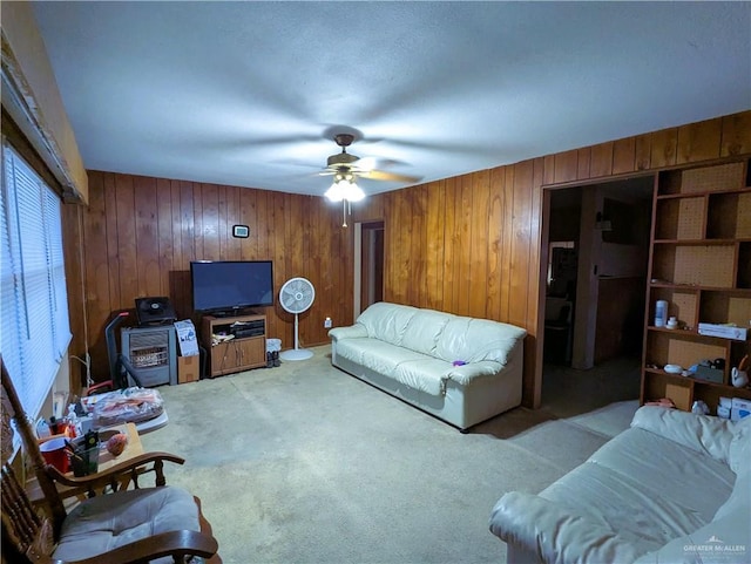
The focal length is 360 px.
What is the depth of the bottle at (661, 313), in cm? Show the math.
Opposite edges: (661, 299), (660, 327)
Real span ≈ 20.4 cm
Span in pixels = √((661 - 660)² + (327 - 299)²) = 28 px
Depth = focal length × real span / span in pixels = 360 × 20.4 / 28 = 262.3 cm
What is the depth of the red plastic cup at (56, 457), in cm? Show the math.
Opposite edges: (62, 436), (62, 473)
Real span ≈ 16.6 cm
Span in pixels = 473 - 436 = 37 px
Depth = focal length × real span / span in pixels = 360 × 16.6 / 37 = 161.5 cm
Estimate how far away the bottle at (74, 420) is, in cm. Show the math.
Opposite edges: (71, 403), (74, 438)
Real span ≈ 19.9 cm
Span in pixels = √((74 - 71)² + (438 - 403)²) = 35 px
Depth = focal length × real span / span in pixels = 360 × 19.9 / 35 = 204.7 cm
